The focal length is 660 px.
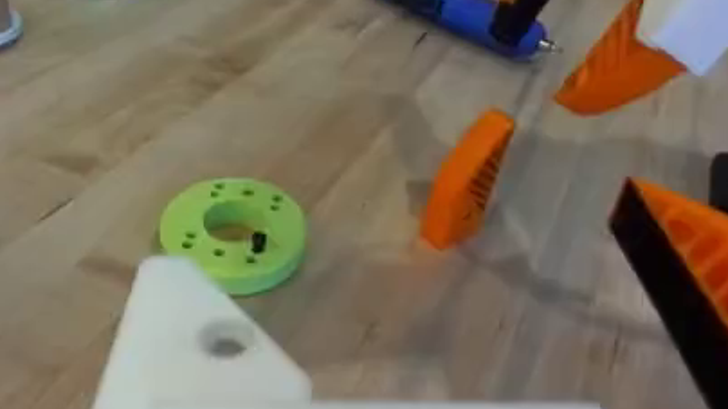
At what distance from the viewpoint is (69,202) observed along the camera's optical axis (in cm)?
41.0

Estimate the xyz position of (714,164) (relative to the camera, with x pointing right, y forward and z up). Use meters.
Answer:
(0.276, 0.545, 0.032)

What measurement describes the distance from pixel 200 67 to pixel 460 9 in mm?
270

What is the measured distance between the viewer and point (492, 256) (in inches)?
16.99

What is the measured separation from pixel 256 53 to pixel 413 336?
33.7 centimetres

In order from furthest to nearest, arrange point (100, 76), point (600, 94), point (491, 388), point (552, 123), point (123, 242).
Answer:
1. point (552, 123)
2. point (100, 76)
3. point (123, 242)
4. point (491, 388)
5. point (600, 94)

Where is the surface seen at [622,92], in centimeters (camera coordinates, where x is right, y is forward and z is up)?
(11.8, 31.1, 5.2)

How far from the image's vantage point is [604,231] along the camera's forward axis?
0.469 metres

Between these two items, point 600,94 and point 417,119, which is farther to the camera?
point 417,119

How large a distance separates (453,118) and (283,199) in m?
0.204

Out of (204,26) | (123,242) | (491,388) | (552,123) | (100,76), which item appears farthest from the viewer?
(204,26)

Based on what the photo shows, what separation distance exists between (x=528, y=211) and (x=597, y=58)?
17.4 centimetres

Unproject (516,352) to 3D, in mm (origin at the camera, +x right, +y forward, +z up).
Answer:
(83, 374, -81)

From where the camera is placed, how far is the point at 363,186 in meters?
0.466

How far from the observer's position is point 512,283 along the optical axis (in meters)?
0.415

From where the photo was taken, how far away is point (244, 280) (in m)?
0.359

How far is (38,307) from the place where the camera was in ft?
1.121

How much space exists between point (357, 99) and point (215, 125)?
128 mm

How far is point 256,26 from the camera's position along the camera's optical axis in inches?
25.28

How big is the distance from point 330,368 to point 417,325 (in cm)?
6.0

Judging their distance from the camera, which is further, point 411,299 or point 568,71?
point 568,71

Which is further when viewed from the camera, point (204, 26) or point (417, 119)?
point (204, 26)

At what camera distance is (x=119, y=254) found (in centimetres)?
37.9
